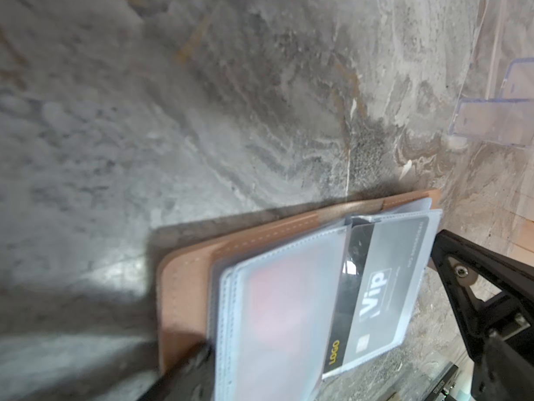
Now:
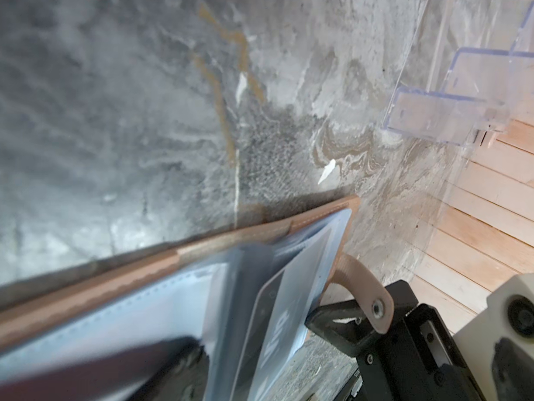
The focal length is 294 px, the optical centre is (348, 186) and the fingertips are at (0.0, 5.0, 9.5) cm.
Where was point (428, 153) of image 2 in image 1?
[494, 159]
